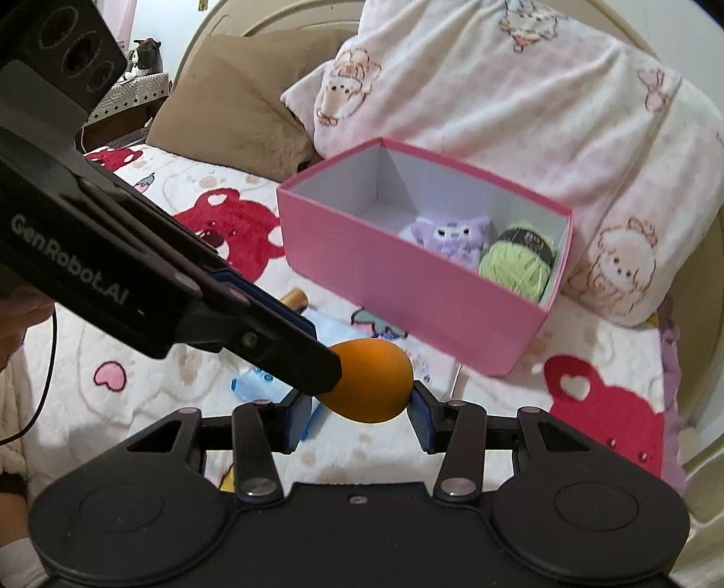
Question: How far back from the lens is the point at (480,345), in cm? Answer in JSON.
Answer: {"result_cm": 29.0}

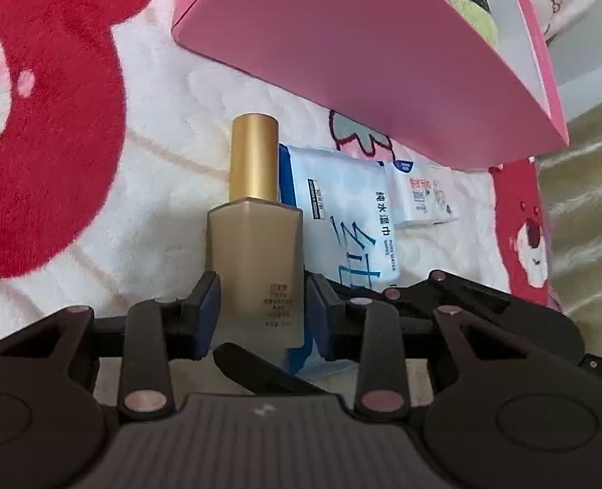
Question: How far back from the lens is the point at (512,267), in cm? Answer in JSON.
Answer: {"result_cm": 39.1}

